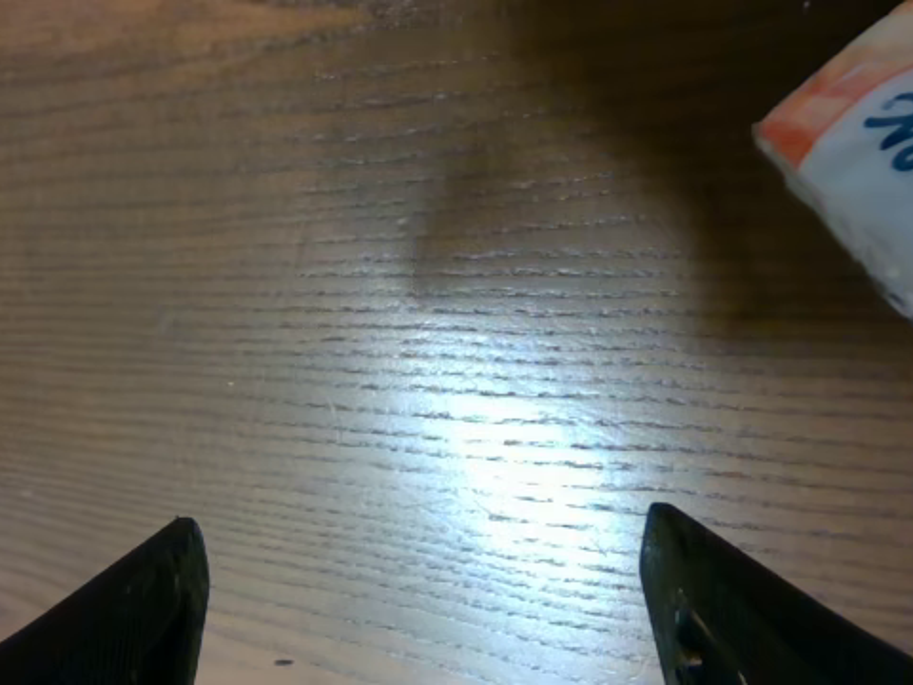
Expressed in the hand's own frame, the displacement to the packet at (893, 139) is 5.8 centimeters right, 6.2 centimeters up and 0.6 centimeters forward.
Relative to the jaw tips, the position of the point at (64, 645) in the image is lower.
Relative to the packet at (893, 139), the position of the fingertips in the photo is lower.
